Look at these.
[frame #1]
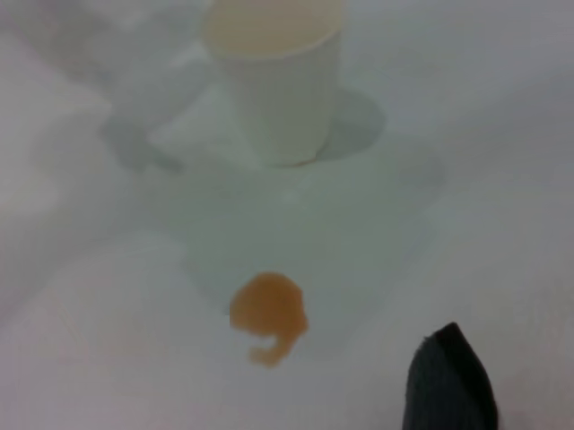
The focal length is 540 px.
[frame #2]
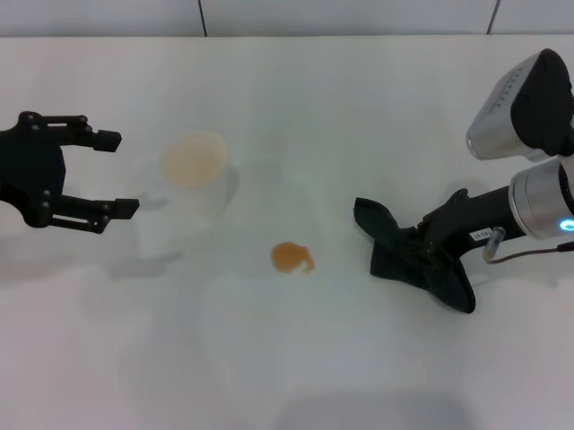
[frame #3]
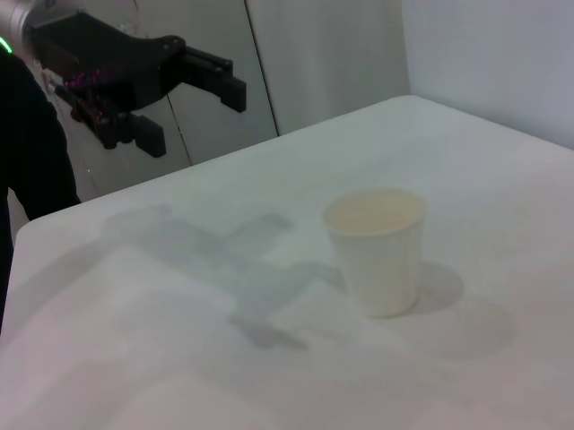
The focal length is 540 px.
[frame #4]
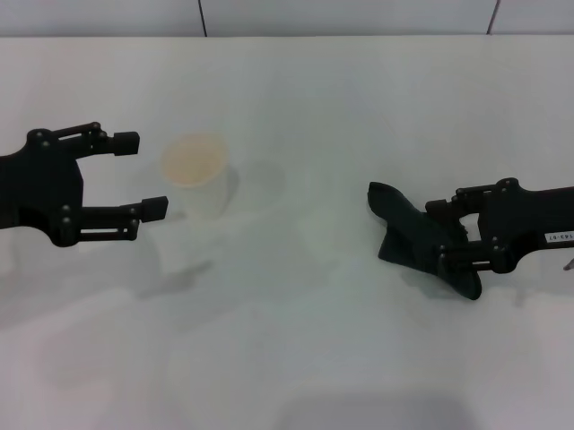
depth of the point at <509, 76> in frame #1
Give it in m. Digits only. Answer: 0.349
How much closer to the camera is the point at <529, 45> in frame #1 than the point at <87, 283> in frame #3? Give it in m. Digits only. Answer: 0.172
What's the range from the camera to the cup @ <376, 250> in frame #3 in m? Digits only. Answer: 0.366
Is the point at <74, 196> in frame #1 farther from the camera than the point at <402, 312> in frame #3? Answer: nope
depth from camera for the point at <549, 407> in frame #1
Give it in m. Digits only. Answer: 0.221
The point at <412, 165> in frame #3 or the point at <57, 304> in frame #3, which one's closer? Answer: point at <57, 304> in frame #3
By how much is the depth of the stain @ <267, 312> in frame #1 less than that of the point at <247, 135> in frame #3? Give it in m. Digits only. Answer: 1.369
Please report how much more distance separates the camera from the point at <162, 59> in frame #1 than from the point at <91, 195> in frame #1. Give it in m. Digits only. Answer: 0.080
